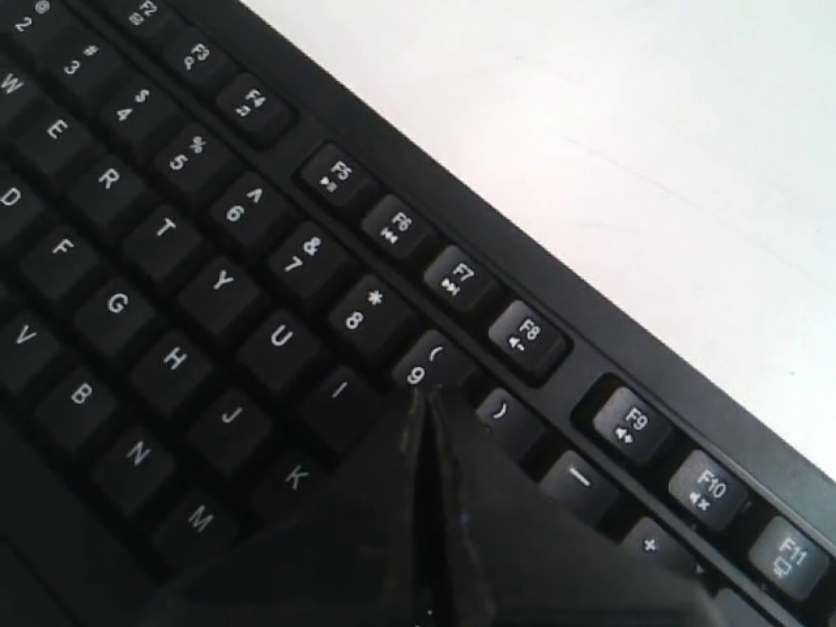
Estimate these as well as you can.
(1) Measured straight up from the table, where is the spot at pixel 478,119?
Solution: Around 0.0 cm.
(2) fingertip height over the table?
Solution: Around 3.4 cm.
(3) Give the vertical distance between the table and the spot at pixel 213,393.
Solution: Around 1.9 cm.
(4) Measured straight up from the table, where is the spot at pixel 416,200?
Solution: Around 2.0 cm.
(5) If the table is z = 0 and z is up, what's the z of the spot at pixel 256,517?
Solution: Around 1.9 cm.
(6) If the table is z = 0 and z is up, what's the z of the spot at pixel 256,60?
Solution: Around 2.0 cm.
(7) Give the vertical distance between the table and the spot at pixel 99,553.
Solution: Around 1.7 cm.
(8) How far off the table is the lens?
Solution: Around 15.9 cm.
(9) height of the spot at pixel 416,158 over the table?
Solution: Around 1.9 cm.
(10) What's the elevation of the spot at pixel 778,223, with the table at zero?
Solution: Around 0.0 cm.
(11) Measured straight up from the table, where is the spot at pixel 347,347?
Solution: Around 2.0 cm.
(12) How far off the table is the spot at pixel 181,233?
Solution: Around 2.0 cm.
